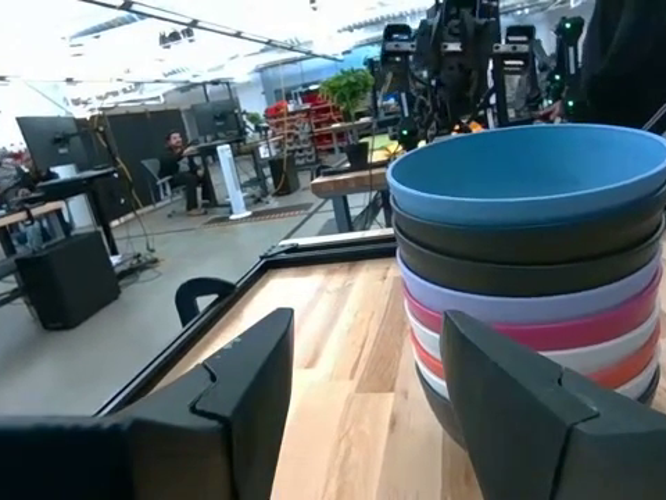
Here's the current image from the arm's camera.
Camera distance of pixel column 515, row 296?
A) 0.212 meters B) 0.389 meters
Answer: A
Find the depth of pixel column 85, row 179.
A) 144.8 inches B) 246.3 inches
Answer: A
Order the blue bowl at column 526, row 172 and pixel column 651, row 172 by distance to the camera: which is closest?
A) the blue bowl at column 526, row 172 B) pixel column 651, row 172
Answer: B
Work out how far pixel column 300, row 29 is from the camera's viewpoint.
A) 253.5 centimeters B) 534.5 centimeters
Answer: B
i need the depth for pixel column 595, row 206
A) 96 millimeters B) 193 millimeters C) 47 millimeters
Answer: B
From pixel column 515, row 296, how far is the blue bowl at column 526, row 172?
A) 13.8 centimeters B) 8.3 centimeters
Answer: A
